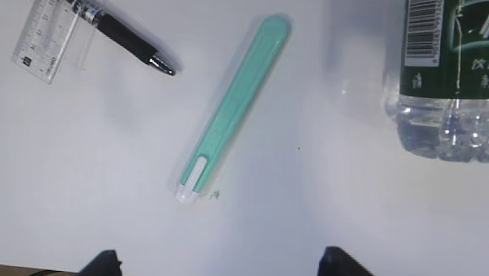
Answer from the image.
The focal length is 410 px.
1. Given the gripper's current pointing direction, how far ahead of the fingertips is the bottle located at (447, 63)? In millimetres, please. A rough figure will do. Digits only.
77
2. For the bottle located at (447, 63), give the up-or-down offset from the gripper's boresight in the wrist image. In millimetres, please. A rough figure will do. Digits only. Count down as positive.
-43
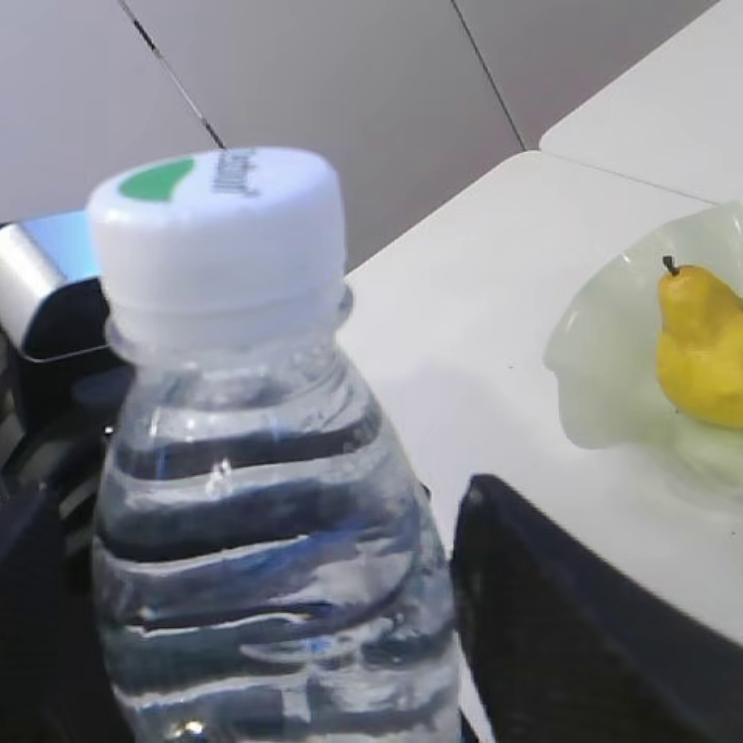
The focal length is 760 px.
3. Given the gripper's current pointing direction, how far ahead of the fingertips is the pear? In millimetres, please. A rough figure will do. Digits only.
259
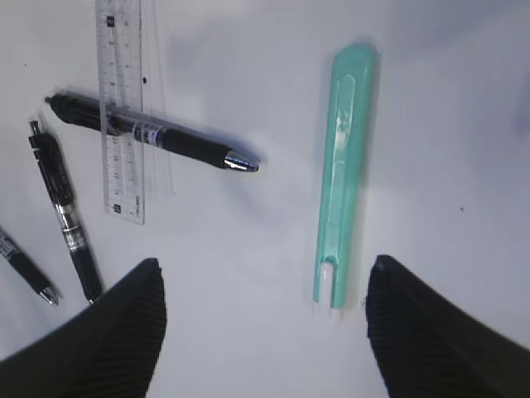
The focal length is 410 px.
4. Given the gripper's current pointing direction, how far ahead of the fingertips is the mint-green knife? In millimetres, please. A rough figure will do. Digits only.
59
